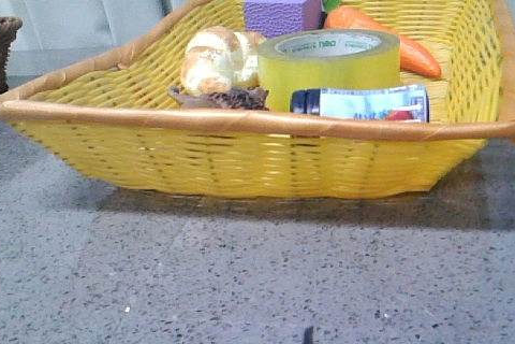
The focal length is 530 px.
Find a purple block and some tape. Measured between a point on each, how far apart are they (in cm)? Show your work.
Purple block: at (275, 18), depth: about 49.3 cm
Tape: at (329, 58), depth: about 36.9 cm
Difference in the image plane: about 9.0 cm
Depth difference = 49.3 - 36.9 = 12.4 cm
Distance = sqrt(difference in the image plane^2 + depth difference^2) = sqrt(9.0^2 + 12.4^2) = 15.3 cm
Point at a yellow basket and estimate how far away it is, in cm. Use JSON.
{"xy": [103, 112], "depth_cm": 27.1}
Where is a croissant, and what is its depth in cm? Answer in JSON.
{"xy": [220, 61], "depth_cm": 44.2}
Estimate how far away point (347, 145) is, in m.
0.26
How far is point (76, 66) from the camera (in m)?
0.38
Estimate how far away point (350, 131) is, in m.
0.25
